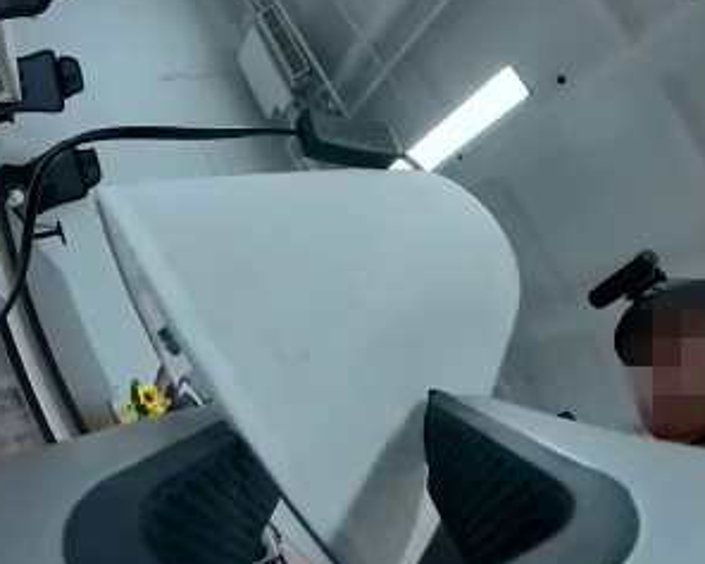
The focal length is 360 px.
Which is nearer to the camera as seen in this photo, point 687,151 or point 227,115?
point 687,151

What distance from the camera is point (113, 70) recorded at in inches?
107.79

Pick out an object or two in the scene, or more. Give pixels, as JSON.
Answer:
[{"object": "shade wall", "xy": [322, 320]}]

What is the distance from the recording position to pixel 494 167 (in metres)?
2.619

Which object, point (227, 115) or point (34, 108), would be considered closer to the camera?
point (34, 108)

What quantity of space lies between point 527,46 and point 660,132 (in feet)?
3.393

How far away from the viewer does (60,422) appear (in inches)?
24.58

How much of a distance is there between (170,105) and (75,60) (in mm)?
1083

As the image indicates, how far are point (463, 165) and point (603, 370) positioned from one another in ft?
7.130

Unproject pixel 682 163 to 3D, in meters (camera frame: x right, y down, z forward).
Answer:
(2.054, -0.653, 1.681)

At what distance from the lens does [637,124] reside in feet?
5.764

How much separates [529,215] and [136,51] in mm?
4066

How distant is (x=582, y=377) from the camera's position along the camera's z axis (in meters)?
2.985

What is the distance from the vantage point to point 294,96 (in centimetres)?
302.5

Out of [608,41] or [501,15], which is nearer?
[608,41]

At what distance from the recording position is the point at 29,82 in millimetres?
1800

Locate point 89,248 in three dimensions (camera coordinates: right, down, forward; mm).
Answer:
(-2013, -193, 2403)

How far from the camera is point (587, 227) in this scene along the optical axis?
2.372m
